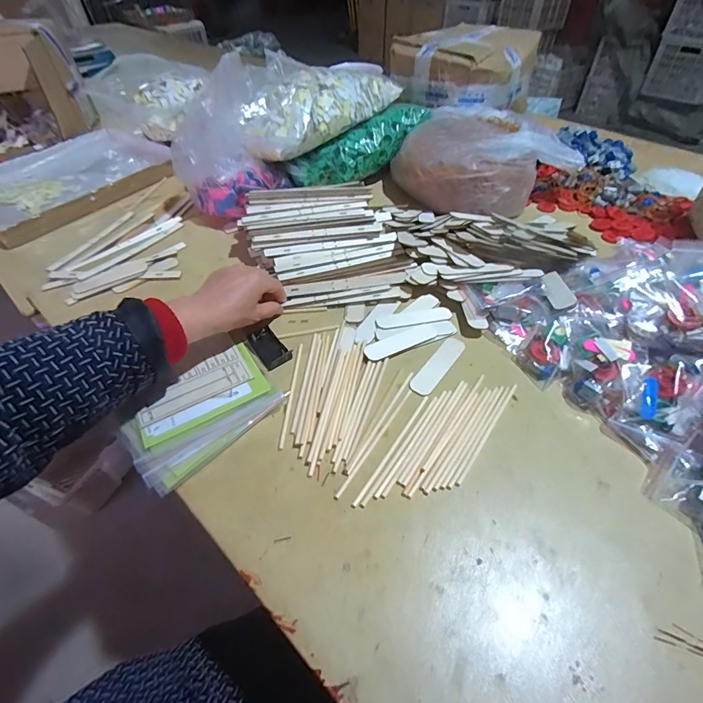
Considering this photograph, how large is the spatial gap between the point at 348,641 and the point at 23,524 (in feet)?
3.861

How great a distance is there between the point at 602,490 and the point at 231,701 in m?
0.434

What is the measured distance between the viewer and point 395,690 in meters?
0.282

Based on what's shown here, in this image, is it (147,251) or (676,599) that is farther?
(147,251)

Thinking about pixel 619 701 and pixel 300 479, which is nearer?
pixel 619 701

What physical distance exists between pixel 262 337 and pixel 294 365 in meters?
0.061

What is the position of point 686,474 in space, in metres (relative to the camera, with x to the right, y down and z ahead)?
(0.317, 0.116, 0.367)

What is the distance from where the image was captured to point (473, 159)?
0.639 m

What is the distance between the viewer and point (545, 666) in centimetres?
28.8

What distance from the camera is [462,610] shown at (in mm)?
314

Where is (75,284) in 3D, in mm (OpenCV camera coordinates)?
(-402, -97, 567)

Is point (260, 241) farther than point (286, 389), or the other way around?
point (260, 241)

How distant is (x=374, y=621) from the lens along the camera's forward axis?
0.311 metres

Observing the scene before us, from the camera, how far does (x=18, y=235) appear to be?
26.47 inches

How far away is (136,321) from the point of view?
37.8 cm

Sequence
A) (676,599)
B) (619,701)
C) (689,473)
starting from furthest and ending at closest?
(689,473) > (676,599) > (619,701)

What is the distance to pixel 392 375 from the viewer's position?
0.472 metres

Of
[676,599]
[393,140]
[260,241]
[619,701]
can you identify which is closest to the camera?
[619,701]

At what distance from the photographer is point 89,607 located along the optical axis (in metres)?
0.887

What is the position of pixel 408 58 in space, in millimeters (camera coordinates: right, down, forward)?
(126, -655, 867)

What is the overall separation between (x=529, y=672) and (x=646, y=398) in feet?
0.942

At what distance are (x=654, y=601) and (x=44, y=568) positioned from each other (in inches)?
48.43

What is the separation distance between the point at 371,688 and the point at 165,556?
0.860 meters
